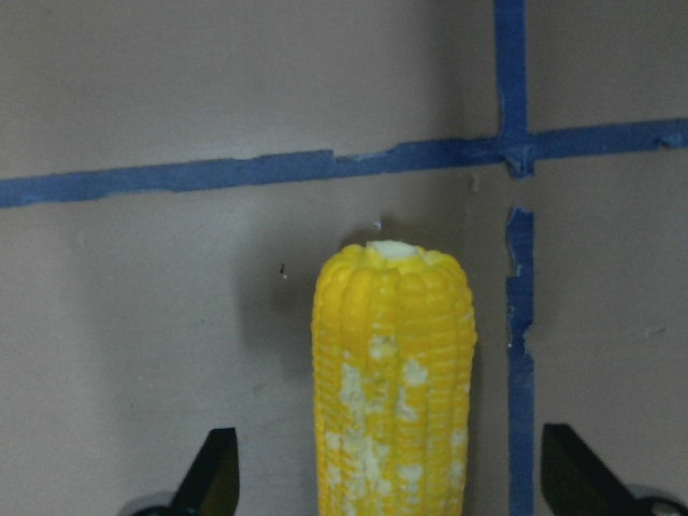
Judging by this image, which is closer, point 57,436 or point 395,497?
point 395,497

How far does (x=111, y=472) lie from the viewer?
194 millimetres

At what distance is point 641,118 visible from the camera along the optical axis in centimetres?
15.9

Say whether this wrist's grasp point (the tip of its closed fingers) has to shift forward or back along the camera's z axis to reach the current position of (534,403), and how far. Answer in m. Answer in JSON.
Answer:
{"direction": "forward", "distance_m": 0.023}

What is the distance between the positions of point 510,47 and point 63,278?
169 millimetres

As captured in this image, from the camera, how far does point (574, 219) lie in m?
0.167

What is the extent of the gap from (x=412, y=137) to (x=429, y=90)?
0.60 inches

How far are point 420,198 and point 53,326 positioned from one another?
0.139 m

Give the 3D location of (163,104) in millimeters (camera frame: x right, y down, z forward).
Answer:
(-59, -49, 160)

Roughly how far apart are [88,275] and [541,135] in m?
0.161

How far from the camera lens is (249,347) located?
182 millimetres

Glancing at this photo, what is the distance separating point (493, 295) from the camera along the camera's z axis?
0.174m

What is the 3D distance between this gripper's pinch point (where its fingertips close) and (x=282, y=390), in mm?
45

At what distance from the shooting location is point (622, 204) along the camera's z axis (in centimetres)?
16.5

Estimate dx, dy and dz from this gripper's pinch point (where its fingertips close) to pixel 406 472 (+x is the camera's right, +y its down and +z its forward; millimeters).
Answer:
(6, 7, -10)

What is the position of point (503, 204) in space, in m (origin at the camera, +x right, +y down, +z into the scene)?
(0.052, -0.017, 0.166)

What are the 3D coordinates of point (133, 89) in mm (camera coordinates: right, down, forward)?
(-69, -53, 159)

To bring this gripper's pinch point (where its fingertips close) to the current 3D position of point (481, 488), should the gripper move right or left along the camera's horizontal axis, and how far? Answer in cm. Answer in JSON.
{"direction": "right", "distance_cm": 4.0}

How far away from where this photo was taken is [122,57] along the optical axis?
0.156m

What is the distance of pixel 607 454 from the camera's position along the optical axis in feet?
0.618

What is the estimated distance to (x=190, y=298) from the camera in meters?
0.177

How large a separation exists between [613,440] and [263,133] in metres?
0.169

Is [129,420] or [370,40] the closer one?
[370,40]

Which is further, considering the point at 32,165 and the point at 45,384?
the point at 45,384

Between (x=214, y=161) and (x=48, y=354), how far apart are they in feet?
0.314
